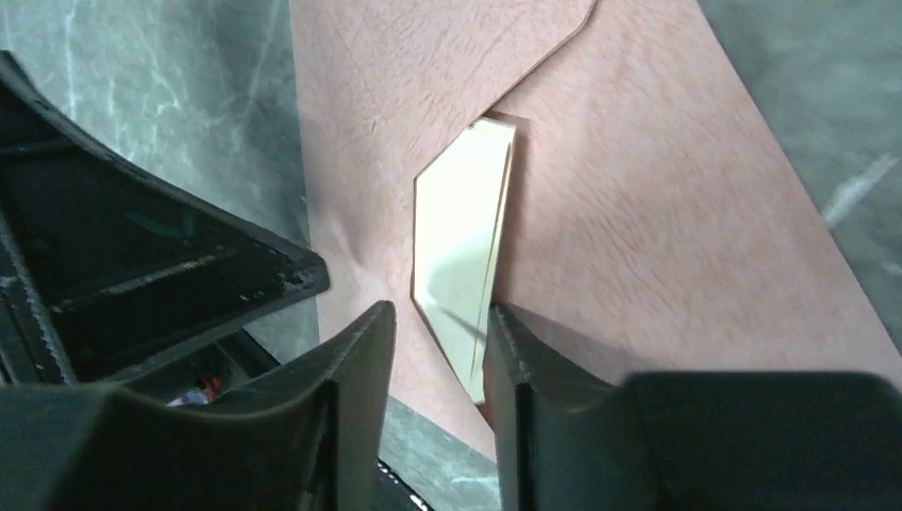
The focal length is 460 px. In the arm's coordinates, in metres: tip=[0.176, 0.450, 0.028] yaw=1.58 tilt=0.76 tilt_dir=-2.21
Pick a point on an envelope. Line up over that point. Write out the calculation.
Envelope: pixel (674, 268)
Going straight down, the gripper lands at: (460, 298)
Offset right in the picture ~ 0.062 m
Offset up in the picture ~ 0.028 m
Picture right, in the arm's axes = (cos(yaw), sin(yaw)) = (cos(1.58), sin(1.58)) = (-0.009, 1.000)
Picture up, in the arm's axes = (-sin(yaw), cos(yaw)) = (-1.000, -0.009)
Move = offset right * picture right + offset up * picture up = 0.062 * (-0.009, 1.000) + 0.028 * (-1.000, -0.009) = (-0.029, 0.062) m
Target = tip + move = (0.176, 0.450) + (-0.029, 0.062) = (0.147, 0.512) m
Distance to move = sqrt((-0.029)**2 + 0.062**2) = 0.068 m
Lined up before moving (within 0.02 m)? 0.068 >= 0.02, so no
